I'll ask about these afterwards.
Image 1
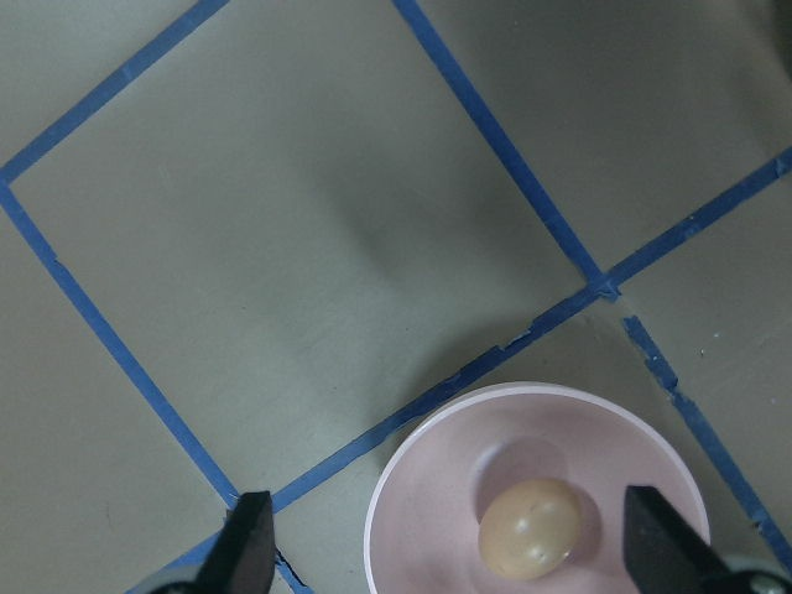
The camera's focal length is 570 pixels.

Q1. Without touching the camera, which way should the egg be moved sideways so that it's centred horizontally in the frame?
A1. left

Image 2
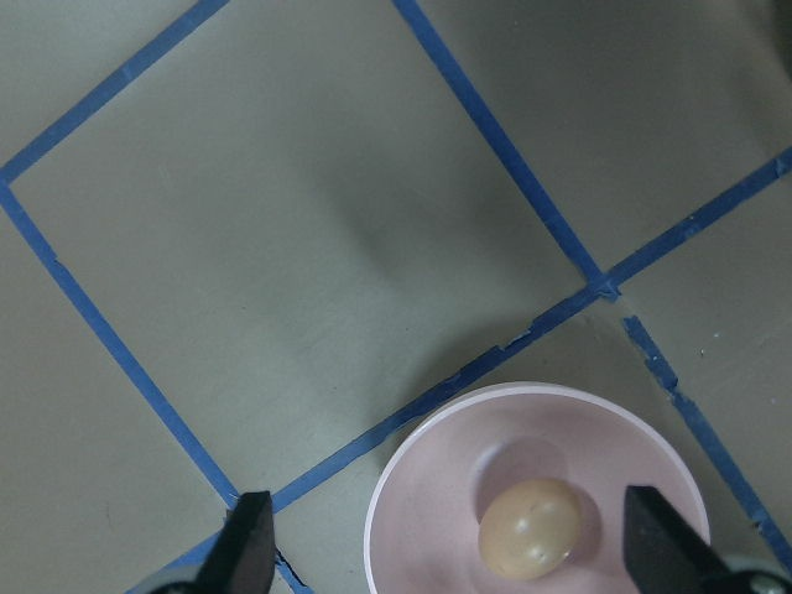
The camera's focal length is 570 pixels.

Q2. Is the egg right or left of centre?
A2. right

